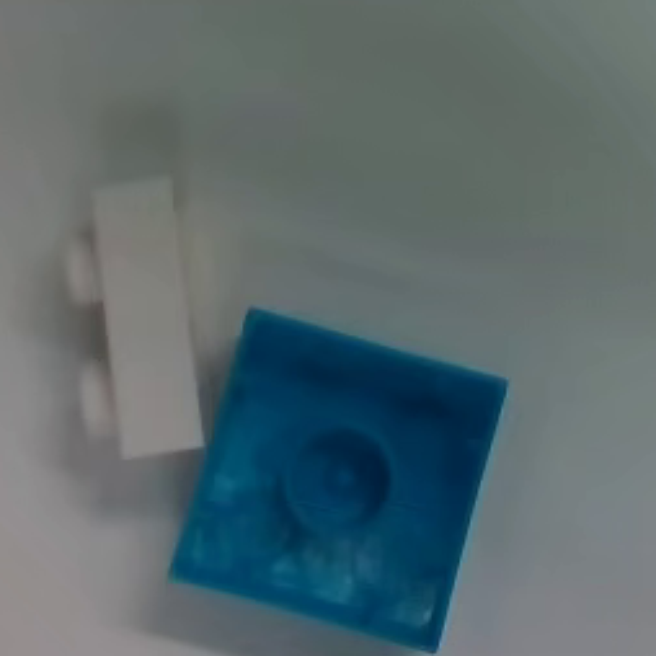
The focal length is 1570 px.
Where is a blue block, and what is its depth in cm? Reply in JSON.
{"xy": [344, 471], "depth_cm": 17.9}
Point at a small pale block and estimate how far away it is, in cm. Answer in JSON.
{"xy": [138, 231], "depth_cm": 18.0}
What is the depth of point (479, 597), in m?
0.185
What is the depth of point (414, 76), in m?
0.197
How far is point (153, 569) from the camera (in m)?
0.186
